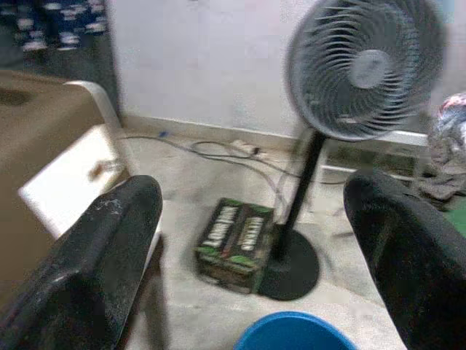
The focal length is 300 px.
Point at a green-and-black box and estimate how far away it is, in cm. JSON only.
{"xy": [234, 247], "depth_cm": 82.3}
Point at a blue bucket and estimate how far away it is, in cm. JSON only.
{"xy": [269, 331], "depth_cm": 60.8}
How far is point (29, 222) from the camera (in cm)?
20.0
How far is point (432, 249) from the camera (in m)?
0.061
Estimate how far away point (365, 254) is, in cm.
8.6
